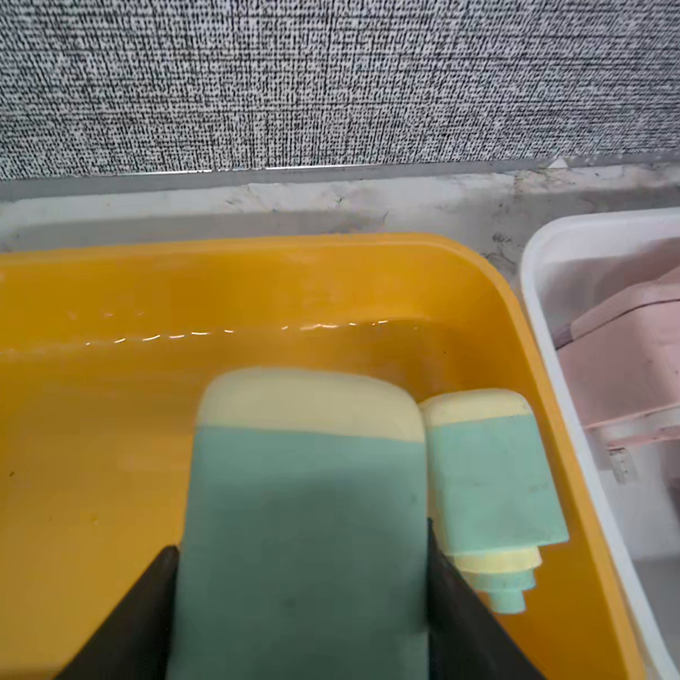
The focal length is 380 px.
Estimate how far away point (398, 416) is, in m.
0.083
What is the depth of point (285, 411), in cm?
8.0
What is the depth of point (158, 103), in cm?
29.1
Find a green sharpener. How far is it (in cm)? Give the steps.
Position in the image: (301, 500)
Endpoints: (185, 523), (427, 523)
Apparent span = 427 − 185 = 242 px
Physical span ≈ 4.9 cm
Depth = focal length × physical span ÷ apparent span = 380 × 4.9 ÷ 242 = 7.7 cm
